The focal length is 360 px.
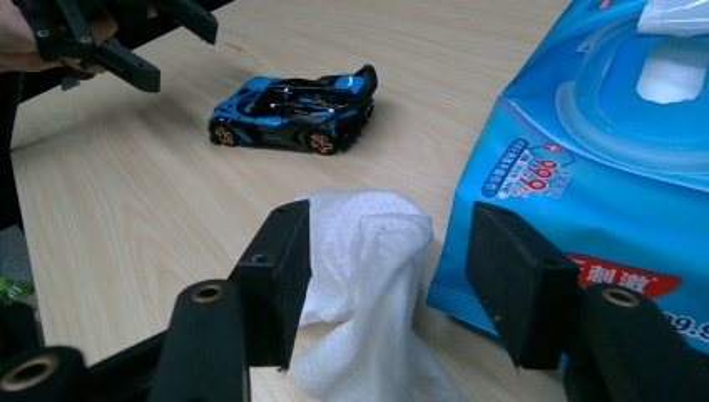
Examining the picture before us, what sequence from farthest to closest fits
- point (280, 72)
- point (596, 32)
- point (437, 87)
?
point (280, 72)
point (437, 87)
point (596, 32)

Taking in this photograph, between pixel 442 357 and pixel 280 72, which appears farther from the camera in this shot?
pixel 280 72

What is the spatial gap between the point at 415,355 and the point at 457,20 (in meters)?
0.333

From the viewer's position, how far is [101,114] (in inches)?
15.71

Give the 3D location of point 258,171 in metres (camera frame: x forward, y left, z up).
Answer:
(0.267, 0.070, 0.021)

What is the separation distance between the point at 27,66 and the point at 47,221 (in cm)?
13.0

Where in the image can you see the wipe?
(368,252)

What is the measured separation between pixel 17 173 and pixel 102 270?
20.9 cm

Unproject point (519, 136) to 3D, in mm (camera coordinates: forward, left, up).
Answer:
(152, -69, 27)

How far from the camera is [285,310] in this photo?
0.074 metres

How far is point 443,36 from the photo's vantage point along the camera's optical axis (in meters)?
0.348

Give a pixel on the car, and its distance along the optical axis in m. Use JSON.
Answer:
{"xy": [293, 108], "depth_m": 0.266}

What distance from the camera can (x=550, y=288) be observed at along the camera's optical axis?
6.7 centimetres

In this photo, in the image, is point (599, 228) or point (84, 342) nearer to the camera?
point (599, 228)

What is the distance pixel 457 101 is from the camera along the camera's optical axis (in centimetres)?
27.3

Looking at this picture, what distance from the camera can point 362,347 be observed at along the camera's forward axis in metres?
0.149

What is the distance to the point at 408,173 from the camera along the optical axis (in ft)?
0.762

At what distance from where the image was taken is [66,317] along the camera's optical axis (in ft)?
0.695

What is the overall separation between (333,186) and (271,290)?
0.171 metres
